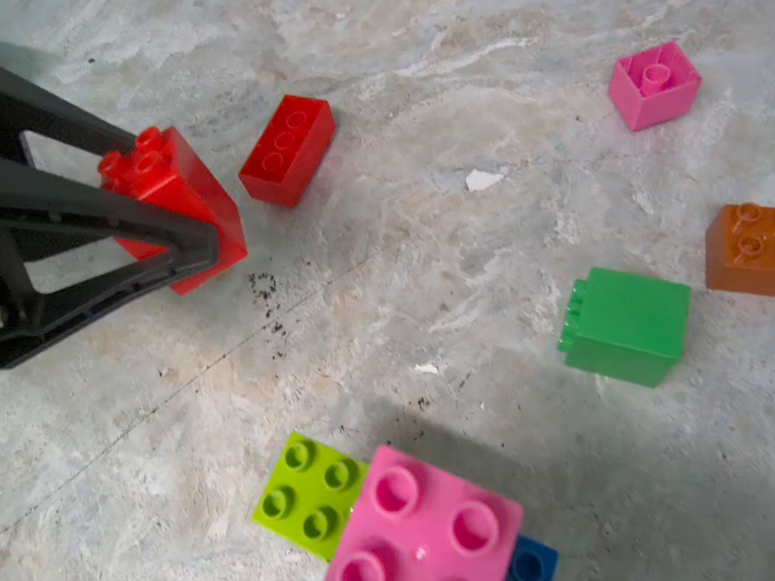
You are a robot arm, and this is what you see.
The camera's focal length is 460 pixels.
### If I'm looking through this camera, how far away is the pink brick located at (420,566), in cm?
8.9 cm

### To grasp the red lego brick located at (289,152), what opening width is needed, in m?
0.038 m

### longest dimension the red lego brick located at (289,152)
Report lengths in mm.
69 mm

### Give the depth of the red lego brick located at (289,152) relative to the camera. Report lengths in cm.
27.6 cm

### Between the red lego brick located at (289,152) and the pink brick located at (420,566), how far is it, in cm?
24.6 cm

